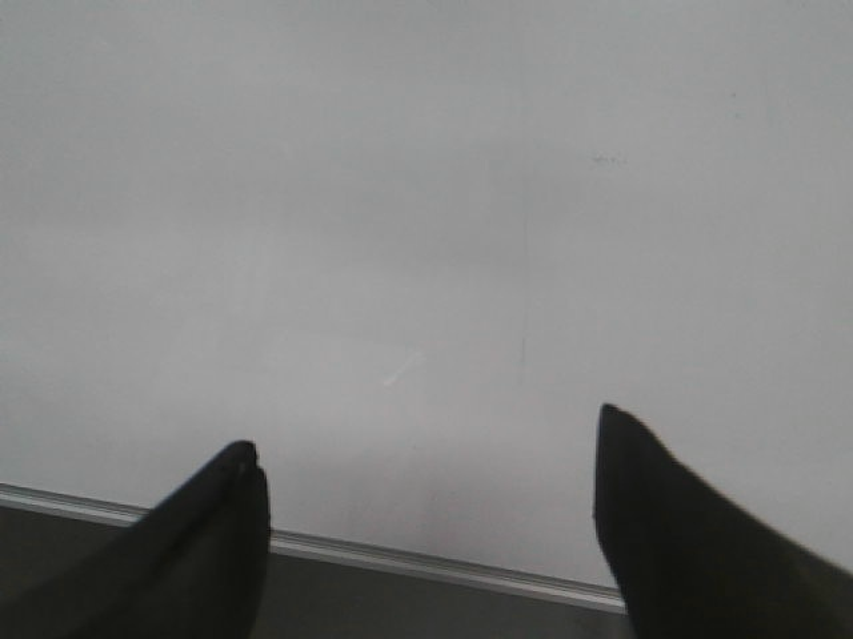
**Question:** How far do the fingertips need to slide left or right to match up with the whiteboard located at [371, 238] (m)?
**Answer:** left by 0.029 meters

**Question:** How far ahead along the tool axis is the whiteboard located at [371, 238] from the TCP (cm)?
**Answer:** 20.0 centimeters

